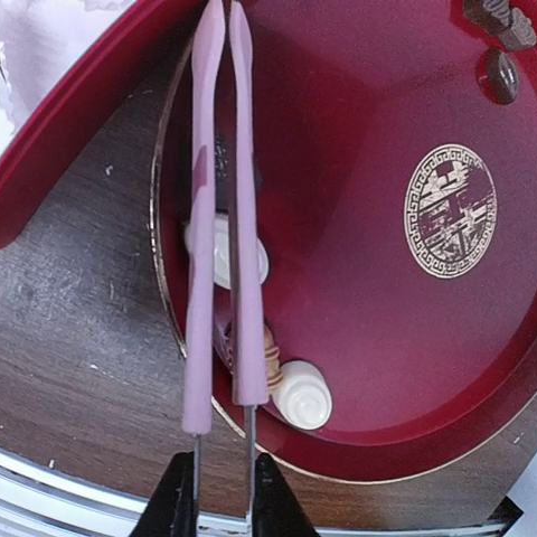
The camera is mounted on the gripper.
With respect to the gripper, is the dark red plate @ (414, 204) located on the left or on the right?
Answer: right
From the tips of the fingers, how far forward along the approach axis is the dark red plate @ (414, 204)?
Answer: 10.1 centimetres
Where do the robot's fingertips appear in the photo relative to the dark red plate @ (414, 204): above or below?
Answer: below
